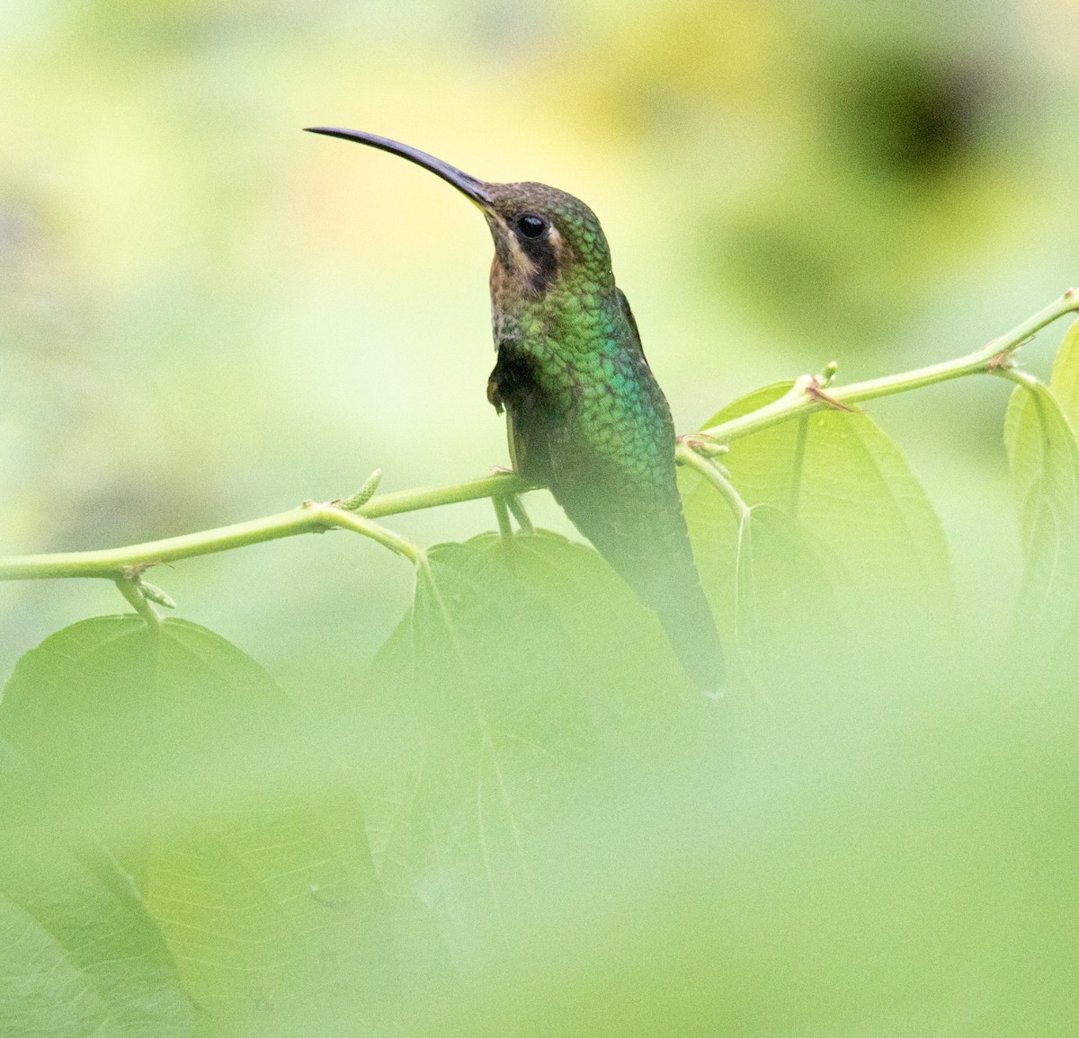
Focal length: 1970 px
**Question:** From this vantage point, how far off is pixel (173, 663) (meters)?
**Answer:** Approx. 0.31 m.

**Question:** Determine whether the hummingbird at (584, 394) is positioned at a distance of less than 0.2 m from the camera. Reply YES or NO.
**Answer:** NO.

